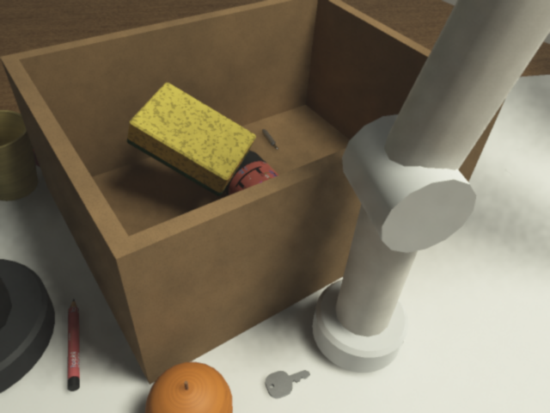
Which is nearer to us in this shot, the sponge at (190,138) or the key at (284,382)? key
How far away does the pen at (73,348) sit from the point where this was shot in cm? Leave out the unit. 43.2
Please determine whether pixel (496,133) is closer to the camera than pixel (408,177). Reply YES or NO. NO
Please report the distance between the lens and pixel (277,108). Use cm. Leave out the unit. 72.1
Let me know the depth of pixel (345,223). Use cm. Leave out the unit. 44.9
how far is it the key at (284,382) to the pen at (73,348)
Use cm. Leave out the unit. 19.0
